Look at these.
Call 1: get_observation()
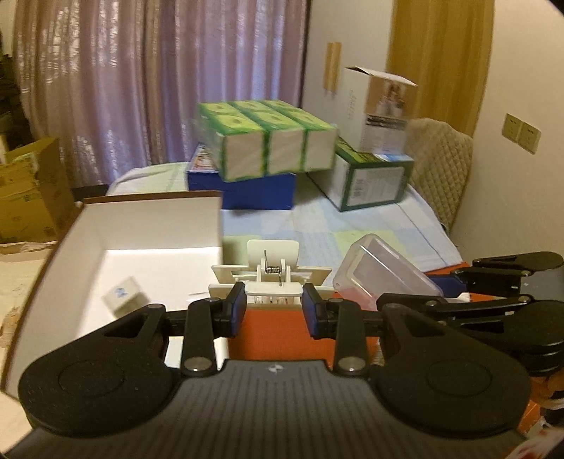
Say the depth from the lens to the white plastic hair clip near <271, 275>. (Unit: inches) approximately 6.5 in
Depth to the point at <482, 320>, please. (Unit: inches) approximately 4.1 in
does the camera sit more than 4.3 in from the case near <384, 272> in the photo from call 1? yes
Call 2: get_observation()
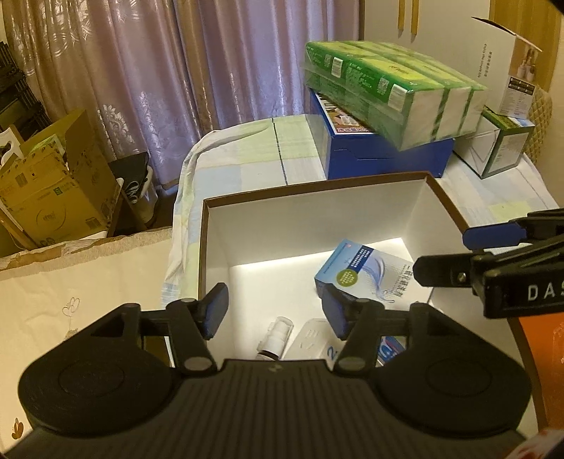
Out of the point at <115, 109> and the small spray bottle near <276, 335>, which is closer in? the small spray bottle near <276, 335>
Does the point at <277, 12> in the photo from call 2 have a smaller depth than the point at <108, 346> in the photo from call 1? no
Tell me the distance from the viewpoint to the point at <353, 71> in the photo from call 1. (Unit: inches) approximately 19.8 in
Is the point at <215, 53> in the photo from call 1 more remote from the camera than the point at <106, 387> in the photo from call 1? yes
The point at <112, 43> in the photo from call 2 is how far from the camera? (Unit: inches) approximately 33.8 in
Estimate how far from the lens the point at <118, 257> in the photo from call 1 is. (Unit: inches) approximately 16.3 in
